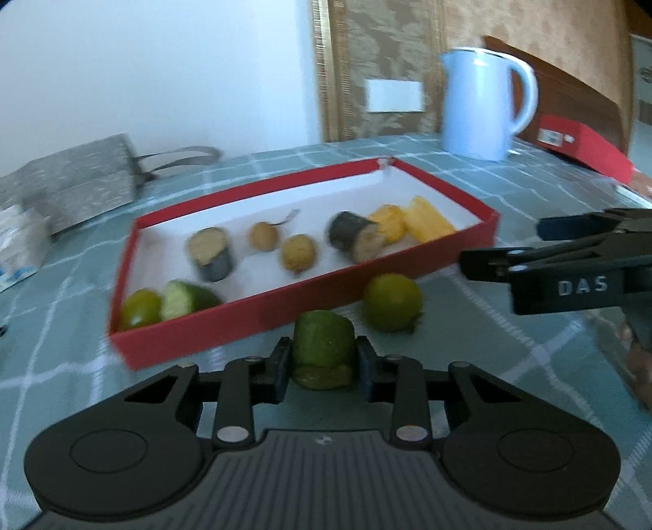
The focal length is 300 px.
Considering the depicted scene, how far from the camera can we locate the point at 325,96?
2.084 ft

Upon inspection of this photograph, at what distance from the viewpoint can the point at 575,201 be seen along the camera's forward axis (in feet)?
1.160

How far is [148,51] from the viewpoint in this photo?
49.4 cm

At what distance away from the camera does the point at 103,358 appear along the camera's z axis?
0.168 meters

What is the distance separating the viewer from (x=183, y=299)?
0.534 ft

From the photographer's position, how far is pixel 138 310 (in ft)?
0.545

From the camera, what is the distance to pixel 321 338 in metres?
0.132

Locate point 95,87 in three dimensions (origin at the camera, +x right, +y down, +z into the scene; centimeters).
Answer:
(-55.4, -44.6, 47.9)

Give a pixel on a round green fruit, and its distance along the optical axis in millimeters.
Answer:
(392, 302), 165 millimeters

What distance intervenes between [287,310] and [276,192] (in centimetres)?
19.2

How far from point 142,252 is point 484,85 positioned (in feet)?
2.058

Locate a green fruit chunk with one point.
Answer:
[324,345]

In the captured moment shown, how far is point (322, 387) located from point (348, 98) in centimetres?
71.4

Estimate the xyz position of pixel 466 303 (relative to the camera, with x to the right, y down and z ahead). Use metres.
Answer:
(0.101, 0.023, 0.199)

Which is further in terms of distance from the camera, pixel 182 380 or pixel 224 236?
pixel 224 236

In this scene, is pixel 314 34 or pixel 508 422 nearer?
pixel 508 422

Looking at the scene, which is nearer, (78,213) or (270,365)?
(270,365)

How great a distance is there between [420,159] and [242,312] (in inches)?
17.94

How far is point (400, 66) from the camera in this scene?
661mm
